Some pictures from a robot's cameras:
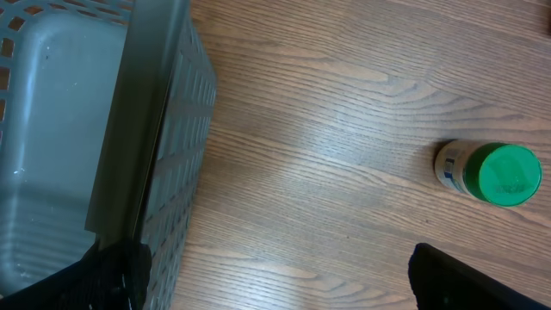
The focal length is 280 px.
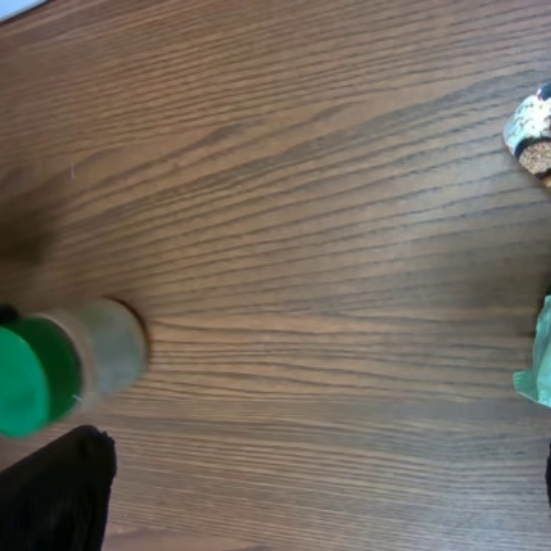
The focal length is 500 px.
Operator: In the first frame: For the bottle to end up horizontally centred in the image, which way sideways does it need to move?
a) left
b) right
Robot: a
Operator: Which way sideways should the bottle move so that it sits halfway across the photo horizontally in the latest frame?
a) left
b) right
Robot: b
